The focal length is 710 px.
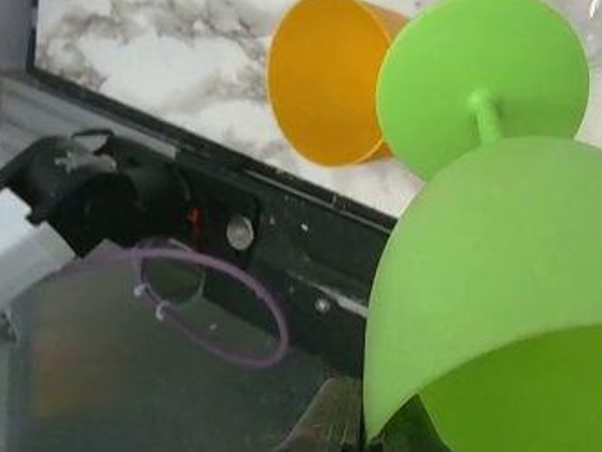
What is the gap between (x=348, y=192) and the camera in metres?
0.563

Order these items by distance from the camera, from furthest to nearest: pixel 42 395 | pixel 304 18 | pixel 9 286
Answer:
pixel 42 395
pixel 9 286
pixel 304 18

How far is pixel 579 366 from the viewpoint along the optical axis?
0.157m

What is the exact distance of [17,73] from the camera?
0.830 meters

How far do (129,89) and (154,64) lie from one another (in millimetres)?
43

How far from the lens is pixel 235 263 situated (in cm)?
64.3

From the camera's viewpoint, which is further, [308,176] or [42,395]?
[42,395]

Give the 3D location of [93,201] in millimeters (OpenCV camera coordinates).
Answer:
(-156, -17, 571)

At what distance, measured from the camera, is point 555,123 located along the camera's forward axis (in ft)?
0.791

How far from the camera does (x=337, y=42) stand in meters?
0.381

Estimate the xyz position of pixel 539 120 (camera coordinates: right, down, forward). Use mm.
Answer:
(82, -37, 241)

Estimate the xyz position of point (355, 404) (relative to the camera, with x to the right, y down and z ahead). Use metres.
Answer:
(0.009, 0.031, 0.120)

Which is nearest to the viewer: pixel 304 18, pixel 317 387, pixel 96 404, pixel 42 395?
pixel 304 18

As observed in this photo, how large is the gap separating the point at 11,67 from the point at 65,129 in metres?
0.124

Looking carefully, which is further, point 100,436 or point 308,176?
point 100,436

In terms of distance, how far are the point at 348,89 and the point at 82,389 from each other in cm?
57.2

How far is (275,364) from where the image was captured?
0.633 meters

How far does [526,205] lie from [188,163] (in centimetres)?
55.8

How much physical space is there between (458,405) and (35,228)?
455mm

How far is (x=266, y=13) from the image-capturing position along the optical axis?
59.5cm

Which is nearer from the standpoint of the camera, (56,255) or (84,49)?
(56,255)

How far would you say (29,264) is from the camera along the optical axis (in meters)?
0.564
